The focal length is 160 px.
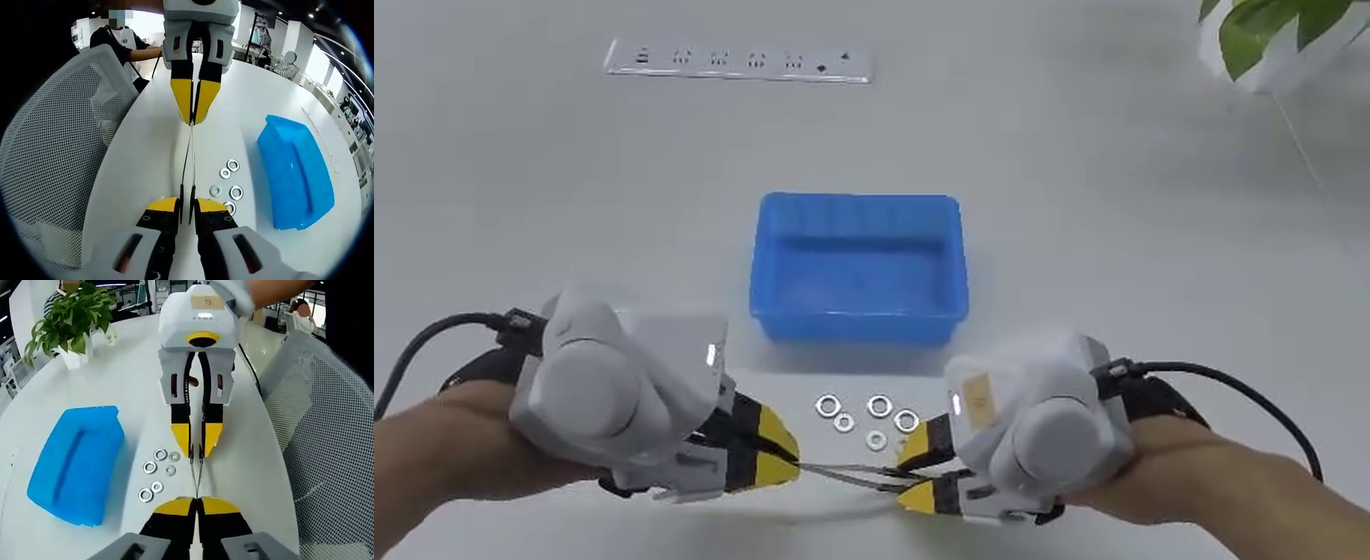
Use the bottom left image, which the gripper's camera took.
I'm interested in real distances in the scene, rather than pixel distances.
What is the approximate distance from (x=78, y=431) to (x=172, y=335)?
0.244 meters

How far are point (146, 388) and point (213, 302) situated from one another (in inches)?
10.31

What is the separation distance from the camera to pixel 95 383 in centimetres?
37.4

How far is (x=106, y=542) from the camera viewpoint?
0.411 feet

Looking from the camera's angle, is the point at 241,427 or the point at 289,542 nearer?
the point at 289,542

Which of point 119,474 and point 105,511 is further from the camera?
point 119,474

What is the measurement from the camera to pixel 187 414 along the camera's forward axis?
0.175 meters

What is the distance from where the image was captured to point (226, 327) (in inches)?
3.89

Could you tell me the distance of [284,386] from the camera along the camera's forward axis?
26.5 centimetres

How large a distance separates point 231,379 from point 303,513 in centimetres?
21.6

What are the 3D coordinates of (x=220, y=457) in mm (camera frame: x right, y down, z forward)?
(45, 52, 204)

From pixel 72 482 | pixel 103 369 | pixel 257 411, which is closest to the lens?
pixel 72 482

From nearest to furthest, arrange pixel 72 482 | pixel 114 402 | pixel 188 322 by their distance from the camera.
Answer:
1. pixel 188 322
2. pixel 72 482
3. pixel 114 402

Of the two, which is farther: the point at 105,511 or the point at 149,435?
the point at 149,435

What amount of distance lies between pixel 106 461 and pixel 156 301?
253.80 inches

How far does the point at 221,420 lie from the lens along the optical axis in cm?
17.5

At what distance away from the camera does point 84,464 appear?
199mm

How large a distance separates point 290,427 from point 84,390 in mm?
485

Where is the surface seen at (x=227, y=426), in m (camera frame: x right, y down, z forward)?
(0.065, 0.010, 0.243)

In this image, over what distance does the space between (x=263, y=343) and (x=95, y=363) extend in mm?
3418

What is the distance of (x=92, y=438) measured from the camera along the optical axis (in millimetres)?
234

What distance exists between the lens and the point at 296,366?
232 millimetres

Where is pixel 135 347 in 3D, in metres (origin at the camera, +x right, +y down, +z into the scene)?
(-0.204, -0.281, 0.540)
